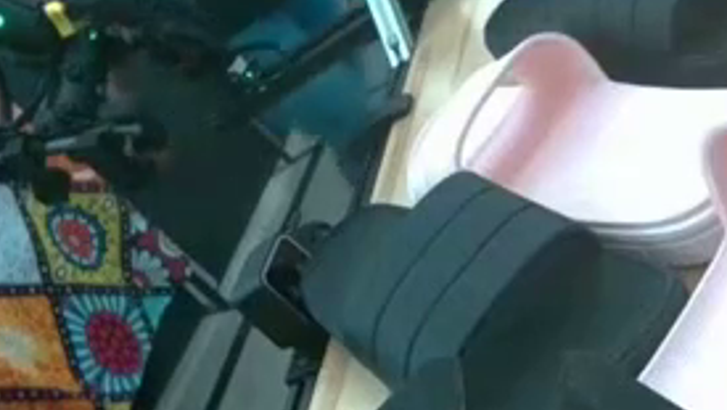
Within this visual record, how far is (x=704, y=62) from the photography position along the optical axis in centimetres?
37.5

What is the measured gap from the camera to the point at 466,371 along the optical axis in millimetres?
305

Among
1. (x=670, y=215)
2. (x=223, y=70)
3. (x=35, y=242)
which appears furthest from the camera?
(x=35, y=242)

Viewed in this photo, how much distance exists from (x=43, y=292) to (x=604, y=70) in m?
2.454

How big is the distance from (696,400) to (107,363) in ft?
8.631

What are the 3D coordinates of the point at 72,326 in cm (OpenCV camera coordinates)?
(-87.3, 36.9, 265.1)

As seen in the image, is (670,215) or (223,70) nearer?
(670,215)

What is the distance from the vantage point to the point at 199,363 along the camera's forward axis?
2.950 metres

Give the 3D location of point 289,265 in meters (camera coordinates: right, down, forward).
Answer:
(-0.040, 0.034, 0.477)

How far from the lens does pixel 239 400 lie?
256.3 cm

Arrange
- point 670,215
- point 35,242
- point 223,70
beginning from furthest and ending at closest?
point 35,242 → point 223,70 → point 670,215

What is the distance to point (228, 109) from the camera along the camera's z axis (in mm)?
968

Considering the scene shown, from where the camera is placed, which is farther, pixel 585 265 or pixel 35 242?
pixel 35 242

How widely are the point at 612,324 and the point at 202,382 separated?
8.717 ft

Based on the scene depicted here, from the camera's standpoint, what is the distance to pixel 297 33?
0.979 metres

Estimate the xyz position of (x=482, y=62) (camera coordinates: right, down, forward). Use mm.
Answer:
(89, -106, 636)

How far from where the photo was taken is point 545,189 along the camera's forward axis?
1.275 ft

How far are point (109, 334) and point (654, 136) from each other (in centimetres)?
259.1

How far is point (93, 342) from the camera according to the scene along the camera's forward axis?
8.809 feet

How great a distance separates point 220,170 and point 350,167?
110.94 inches

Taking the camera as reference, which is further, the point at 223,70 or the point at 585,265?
the point at 223,70

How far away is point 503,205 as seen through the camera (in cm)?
34.6

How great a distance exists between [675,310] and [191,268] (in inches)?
115.48
